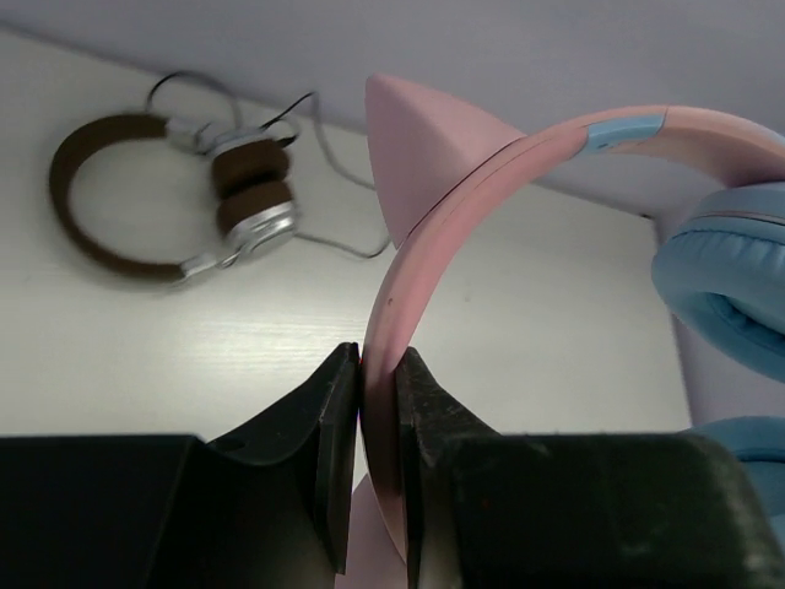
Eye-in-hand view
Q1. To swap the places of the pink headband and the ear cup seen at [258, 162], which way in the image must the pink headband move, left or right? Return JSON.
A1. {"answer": "left"}

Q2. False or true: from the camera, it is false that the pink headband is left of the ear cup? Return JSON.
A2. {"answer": "true"}

